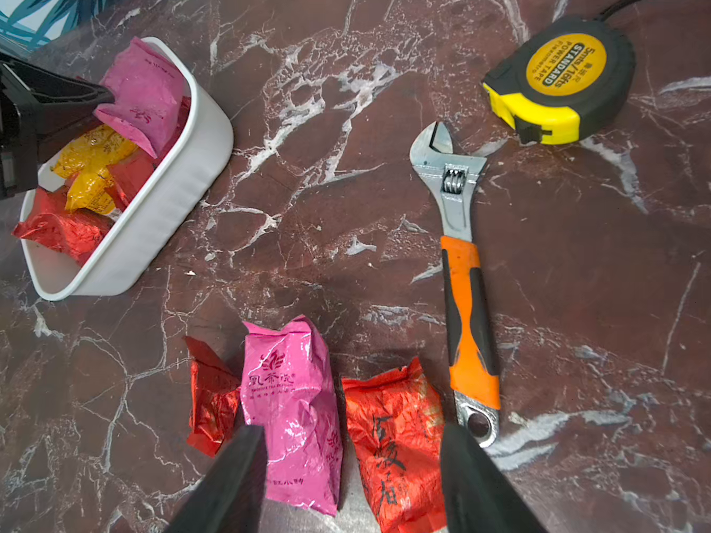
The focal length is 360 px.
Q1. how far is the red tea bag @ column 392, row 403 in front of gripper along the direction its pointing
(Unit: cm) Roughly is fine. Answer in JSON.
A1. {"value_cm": 9}

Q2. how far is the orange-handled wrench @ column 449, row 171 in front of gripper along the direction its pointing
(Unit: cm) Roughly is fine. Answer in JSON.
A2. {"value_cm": 19}

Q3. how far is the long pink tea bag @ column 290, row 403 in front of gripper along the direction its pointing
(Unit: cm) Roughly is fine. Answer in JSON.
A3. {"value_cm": 10}

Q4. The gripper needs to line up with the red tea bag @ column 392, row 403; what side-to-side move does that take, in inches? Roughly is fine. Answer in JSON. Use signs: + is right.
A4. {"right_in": 1}

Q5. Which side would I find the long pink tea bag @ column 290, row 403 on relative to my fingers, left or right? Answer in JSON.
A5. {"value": "left"}

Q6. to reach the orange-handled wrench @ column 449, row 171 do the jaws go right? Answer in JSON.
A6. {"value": true}

